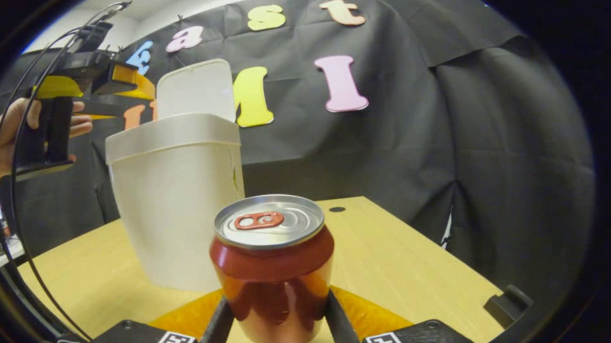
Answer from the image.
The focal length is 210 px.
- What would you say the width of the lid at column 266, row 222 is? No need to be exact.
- 5 centimetres
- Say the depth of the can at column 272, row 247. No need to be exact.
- 8 centimetres
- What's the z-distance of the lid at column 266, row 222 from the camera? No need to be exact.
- 9 centimetres
